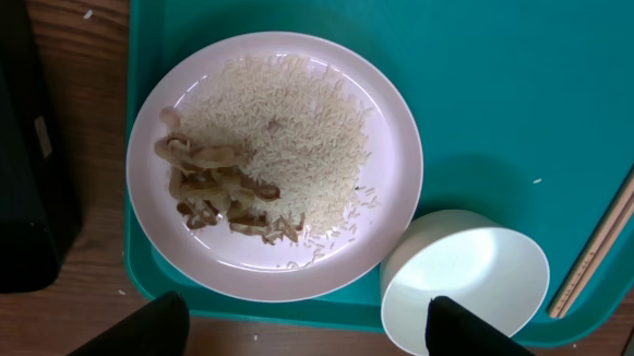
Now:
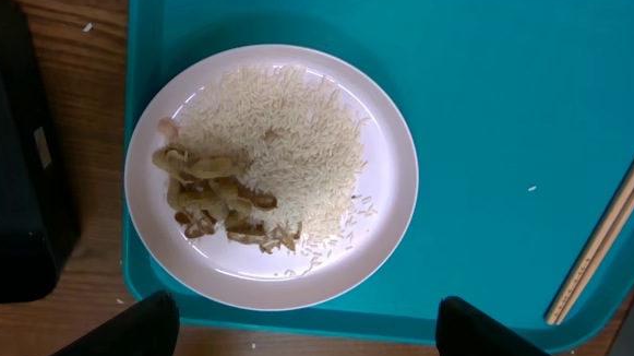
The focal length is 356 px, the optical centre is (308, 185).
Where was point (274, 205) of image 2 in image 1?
[277, 196]
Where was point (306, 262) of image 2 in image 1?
[308, 254]
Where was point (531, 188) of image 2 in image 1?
[537, 180]
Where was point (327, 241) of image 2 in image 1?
[330, 233]
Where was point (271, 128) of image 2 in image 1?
[274, 117]
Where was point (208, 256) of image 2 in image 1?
[211, 247]
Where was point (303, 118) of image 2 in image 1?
[307, 108]
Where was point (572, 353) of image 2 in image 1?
[574, 346]
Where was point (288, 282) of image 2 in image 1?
[290, 273]
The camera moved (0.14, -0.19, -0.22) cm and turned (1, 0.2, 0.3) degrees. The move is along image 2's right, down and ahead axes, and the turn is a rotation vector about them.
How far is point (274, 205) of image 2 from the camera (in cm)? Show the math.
In image 1: (277, 196)
Lens distortion: small
Corrected for the turn = (277, 196) rotated by (-1, -0.2, -0.3) degrees = (276, 202)
Parallax in y = 202 - 205 = -3 px, too small to triangulate
Depth by eye ≈ 22.4 cm
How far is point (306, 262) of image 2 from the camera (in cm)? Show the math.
In image 1: (308, 254)
Lens distortion: small
Corrected for the turn = (308, 254) rotated by (-1, -0.2, -0.3) degrees = (307, 260)
Parallax in y = 260 - 262 = -2 px, too small to triangulate
Depth by eye ≈ 26.7 cm
